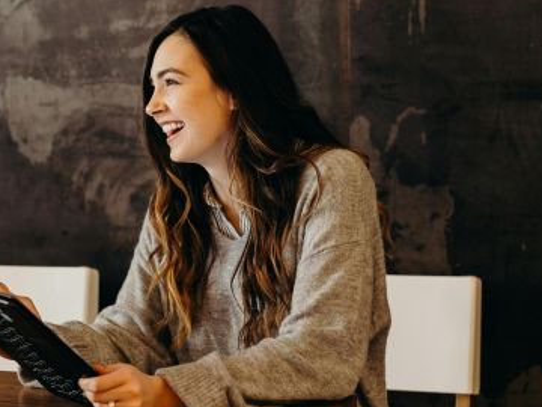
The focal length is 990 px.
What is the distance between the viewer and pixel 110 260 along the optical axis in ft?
9.41

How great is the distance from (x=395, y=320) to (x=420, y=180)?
0.49 meters

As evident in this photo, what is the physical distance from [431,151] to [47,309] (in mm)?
1044

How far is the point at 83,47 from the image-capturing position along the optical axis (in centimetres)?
285

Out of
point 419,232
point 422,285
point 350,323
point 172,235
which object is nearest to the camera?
point 350,323

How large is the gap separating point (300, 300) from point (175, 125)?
0.45 metres

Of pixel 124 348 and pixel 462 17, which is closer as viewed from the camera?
pixel 124 348

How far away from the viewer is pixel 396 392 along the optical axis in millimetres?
2661

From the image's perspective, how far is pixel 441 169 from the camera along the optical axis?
2554 millimetres

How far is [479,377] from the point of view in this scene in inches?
92.5

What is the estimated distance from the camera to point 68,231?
2.89 meters

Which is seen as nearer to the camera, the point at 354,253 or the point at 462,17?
the point at 354,253

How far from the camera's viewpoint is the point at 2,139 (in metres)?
2.93

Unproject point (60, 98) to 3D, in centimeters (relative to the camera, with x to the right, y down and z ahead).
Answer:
(-61, -31, 287)

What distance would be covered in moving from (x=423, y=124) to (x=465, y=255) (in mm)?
355

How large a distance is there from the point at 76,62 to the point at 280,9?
64 centimetres

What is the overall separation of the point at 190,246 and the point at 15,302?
23.5 inches

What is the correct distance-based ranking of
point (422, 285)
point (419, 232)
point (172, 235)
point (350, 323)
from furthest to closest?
point (419, 232), point (422, 285), point (172, 235), point (350, 323)

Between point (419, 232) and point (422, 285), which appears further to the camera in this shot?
point (419, 232)

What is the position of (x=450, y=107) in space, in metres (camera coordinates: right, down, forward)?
(0.46, -0.24, 2.54)

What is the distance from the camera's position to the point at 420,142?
2566mm

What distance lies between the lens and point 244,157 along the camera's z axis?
1.80m

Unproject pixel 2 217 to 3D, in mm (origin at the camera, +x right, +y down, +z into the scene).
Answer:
(-802, 43, 2940)
